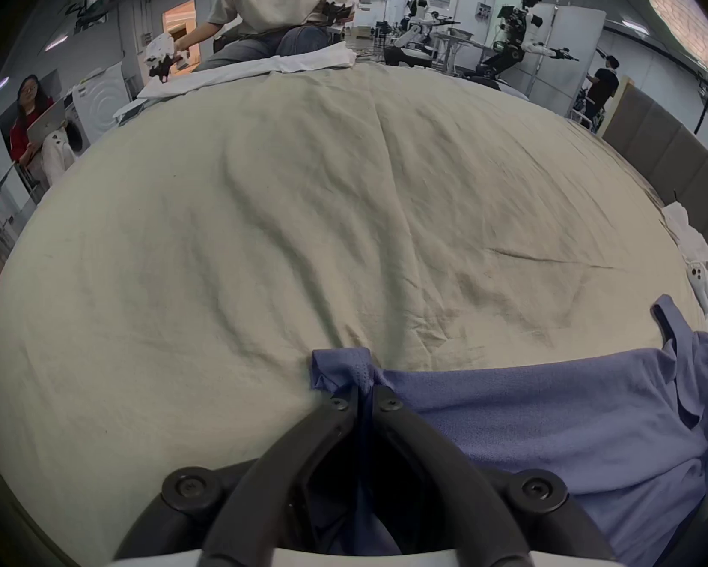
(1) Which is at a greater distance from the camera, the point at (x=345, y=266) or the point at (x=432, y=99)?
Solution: The point at (x=432, y=99)
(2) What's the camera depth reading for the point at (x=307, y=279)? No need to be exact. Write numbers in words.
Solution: Thirteen centimetres
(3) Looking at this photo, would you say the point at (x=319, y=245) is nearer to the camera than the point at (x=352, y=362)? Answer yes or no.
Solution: No
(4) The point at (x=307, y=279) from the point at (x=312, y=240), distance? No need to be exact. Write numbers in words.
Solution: Three centimetres
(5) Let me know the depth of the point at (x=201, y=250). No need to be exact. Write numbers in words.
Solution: Fourteen centimetres
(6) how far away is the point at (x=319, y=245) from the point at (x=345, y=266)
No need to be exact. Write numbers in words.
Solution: Two centimetres
